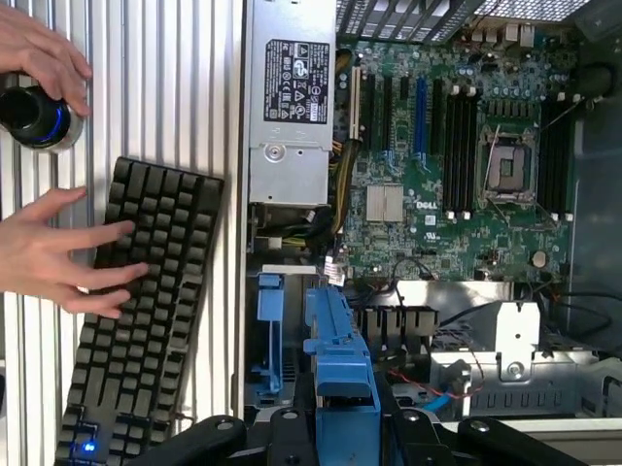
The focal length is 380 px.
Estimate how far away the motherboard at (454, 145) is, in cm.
47.0
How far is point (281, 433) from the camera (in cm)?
10.0
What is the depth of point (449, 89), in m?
0.466
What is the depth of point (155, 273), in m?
0.436
